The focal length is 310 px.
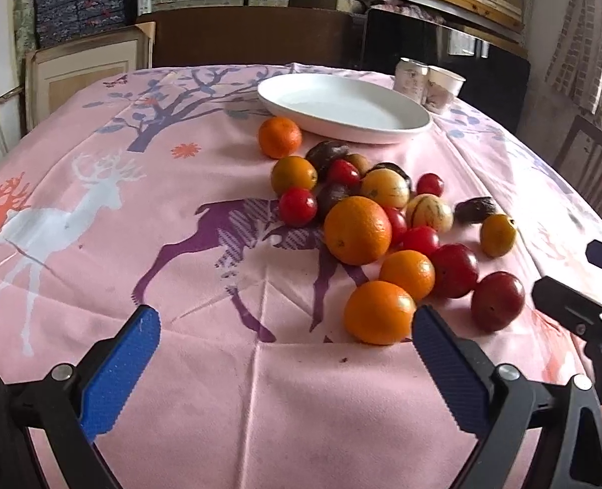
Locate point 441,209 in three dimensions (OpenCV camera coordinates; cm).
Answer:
(11.3, -2.6, 22.7)

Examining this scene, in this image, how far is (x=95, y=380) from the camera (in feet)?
0.201

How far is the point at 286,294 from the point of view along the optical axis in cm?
19.2

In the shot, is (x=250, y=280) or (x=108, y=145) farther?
(x=108, y=145)

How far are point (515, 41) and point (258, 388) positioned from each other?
75.23 inches

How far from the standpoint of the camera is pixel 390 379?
153mm

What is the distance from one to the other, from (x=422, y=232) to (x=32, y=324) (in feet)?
0.922

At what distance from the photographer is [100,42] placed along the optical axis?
832 millimetres

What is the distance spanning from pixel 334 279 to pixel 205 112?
12.32 inches

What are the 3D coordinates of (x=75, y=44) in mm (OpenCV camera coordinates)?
(-928, -815, 800)

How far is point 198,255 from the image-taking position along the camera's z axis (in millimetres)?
206

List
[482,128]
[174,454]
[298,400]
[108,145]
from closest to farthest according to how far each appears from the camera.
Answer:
[174,454] → [298,400] → [108,145] → [482,128]

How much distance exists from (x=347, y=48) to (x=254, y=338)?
49.89 inches

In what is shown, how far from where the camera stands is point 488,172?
1.166ft

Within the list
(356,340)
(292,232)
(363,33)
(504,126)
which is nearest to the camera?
(356,340)

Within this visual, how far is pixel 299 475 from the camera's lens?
112 mm

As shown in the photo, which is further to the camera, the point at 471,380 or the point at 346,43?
the point at 346,43

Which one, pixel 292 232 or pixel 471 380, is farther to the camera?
pixel 292 232

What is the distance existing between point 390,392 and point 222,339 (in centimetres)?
9.7

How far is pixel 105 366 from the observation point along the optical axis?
0.068 meters

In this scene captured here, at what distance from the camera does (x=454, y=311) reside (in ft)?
0.624

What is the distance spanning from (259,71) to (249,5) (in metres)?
0.742

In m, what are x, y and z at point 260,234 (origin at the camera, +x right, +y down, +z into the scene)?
(-0.030, -0.008, 0.228)
